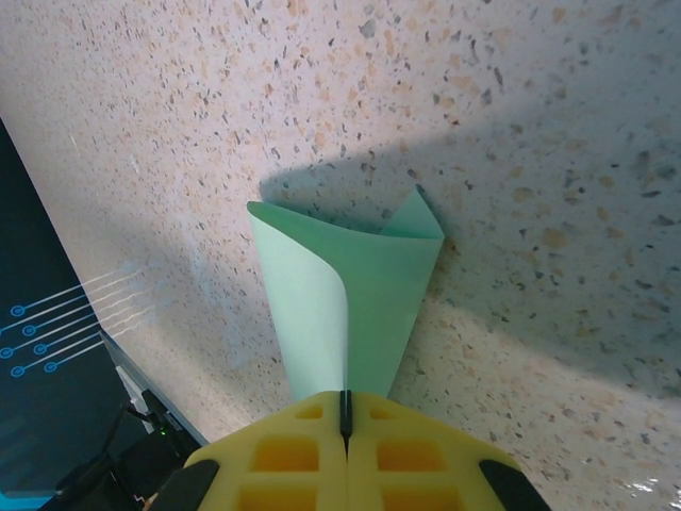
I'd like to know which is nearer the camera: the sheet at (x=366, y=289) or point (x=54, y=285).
Weighing the sheet at (x=366, y=289) against point (x=54, y=285) for camera distance, the nearer is the sheet at (x=366, y=289).
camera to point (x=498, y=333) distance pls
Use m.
Relative to the camera, point (x=498, y=333) sits at a depth of 0.099 m.
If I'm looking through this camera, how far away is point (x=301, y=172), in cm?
The camera sees point (x=301, y=172) at a depth of 12.8 cm.
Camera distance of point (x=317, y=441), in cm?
Relative to the camera, point (x=317, y=441) sits at a depth of 6.9 cm.
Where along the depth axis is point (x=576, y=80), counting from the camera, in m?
In this image, the depth of point (x=576, y=80) is roughly 0.067 m.
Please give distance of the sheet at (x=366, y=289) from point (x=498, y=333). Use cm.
A straight line from the sheet at (x=366, y=289) to point (x=498, y=333) would be 4.0 cm long.
